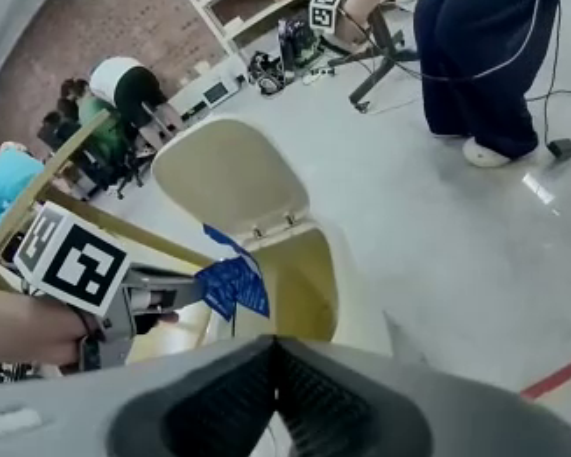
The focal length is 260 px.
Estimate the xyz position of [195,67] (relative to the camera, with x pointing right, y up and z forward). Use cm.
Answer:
(-113.1, 201.8, 287.1)

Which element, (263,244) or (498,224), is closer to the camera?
(263,244)

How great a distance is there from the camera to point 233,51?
7.941 ft

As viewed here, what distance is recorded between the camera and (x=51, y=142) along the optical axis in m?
2.905

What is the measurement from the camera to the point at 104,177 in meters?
2.706

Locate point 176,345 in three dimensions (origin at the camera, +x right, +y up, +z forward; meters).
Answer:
(-0.262, -0.288, 0.591)

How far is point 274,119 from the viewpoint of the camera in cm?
176.3

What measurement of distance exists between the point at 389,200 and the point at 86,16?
3933 mm

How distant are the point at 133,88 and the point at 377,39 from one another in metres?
1.941

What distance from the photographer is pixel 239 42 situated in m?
2.678

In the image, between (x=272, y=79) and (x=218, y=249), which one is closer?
(x=218, y=249)

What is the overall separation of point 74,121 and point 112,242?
281.0 centimetres

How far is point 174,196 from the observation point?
37.8 centimetres

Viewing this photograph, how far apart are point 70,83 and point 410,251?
3416 millimetres

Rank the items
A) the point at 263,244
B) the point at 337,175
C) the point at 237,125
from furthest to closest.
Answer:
the point at 337,175 > the point at 263,244 > the point at 237,125

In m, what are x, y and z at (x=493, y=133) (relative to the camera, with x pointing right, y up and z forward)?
(0.629, 0.273, 0.654)

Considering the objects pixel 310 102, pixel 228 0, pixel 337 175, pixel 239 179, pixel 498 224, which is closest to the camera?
pixel 239 179

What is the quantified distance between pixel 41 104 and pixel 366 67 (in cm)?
437.9

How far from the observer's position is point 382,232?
0.818m

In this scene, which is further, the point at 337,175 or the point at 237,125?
the point at 337,175

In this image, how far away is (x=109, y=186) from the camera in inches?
114.97

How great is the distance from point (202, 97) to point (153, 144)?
0.974 metres

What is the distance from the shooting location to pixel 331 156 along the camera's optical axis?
117.9 cm
